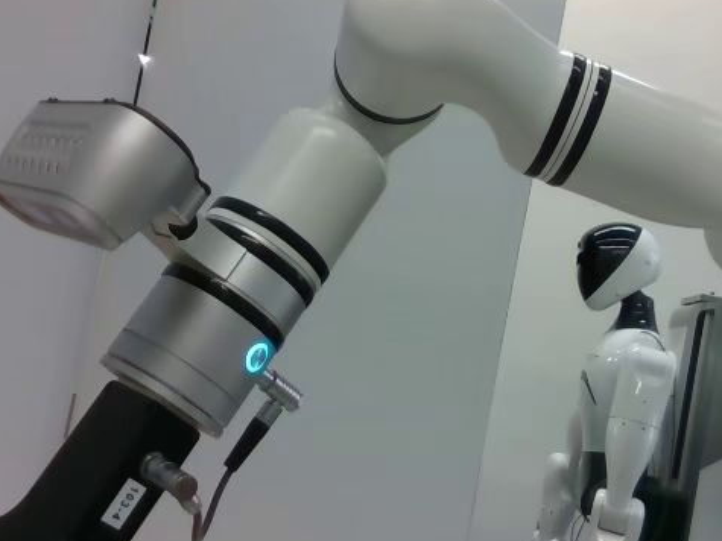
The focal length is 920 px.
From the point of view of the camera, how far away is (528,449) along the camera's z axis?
9.022ft

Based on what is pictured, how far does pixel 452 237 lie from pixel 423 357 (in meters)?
0.120

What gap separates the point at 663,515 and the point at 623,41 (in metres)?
1.462

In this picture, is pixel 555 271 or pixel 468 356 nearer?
pixel 468 356

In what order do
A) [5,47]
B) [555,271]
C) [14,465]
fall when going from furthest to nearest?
[555,271]
[14,465]
[5,47]

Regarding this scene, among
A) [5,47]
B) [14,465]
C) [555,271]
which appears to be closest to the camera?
[5,47]

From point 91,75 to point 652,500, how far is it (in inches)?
64.89

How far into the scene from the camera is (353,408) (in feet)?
2.921

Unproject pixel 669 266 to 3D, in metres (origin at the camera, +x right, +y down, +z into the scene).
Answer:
(0.921, -0.011, 2.761)

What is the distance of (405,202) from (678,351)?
4.745 feet

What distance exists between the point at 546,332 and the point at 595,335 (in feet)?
0.471

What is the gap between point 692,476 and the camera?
80.09 inches

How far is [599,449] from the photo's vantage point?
2.114 meters

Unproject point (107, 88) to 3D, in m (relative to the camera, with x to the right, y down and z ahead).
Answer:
(-0.230, -0.165, 0.850)

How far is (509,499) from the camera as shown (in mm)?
2744

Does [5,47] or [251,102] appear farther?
[251,102]

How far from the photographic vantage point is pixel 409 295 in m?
0.893

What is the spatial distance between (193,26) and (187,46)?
20 mm

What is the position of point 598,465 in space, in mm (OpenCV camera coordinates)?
(542, 447, 2106)

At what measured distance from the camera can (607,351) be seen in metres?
2.103

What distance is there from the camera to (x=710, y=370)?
2040mm

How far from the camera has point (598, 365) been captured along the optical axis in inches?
83.81
